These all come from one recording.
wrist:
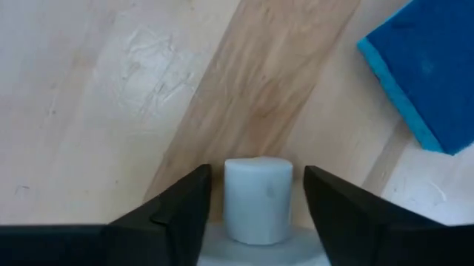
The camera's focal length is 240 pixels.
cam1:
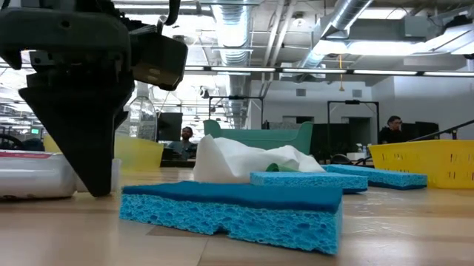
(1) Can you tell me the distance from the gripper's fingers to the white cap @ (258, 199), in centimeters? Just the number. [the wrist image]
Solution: 2.1
